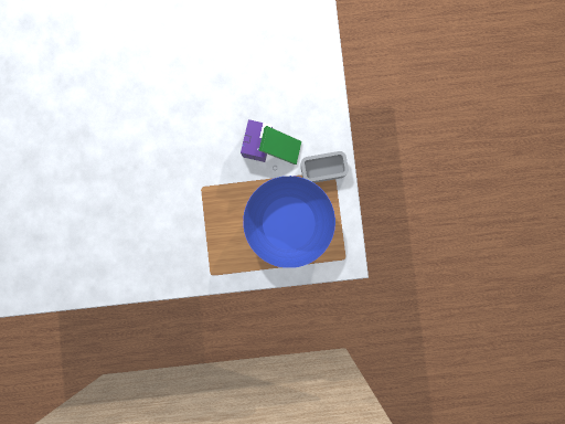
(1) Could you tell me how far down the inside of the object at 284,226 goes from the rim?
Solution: roughly 7.9 centimetres
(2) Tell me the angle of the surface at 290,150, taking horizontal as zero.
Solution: roughly 42°
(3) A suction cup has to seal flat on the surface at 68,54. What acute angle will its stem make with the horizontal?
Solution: roughly 90°
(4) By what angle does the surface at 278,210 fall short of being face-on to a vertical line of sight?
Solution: roughly 0°
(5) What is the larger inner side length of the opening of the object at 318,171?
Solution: roughly 9.7 centimetres
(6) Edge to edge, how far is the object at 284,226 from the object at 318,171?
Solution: roughly 1.1 centimetres
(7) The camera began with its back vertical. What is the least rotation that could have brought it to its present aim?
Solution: roughly 86°
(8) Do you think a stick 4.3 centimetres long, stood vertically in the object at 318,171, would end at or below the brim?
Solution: nope
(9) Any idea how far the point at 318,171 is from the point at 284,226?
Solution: roughly 16.6 centimetres
